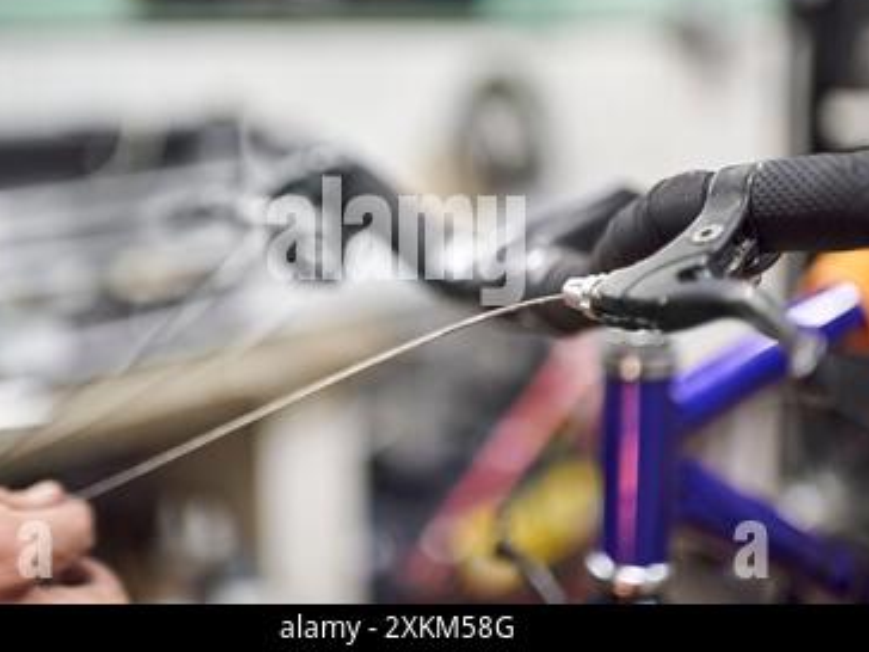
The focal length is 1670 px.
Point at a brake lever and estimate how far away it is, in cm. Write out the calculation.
Pixel: (700, 278)
Edge pixels: (564, 285), (817, 335)
Span in the image = sqrt((817 - 564)^2 + (335 - 285)^2) = 258 px
Physical span: about 11.0 cm
Depth = focal length * physical span / span in the image = 1670 * 11.0 / 258 = 71.2 cm
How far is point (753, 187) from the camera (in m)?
0.74
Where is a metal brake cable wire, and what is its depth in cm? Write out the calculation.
Pixel: (294, 400)
Edge pixels: (79, 495), (557, 294)
Span in the image = sqrt((557 - 79)^2 + (495 - 294)^2) = 519 px
Physical span: about 28.4 cm
Depth = focal length * physical span / span in the image = 1670 * 28.4 / 519 = 91.4 cm
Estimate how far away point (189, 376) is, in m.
1.05
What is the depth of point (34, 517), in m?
0.82
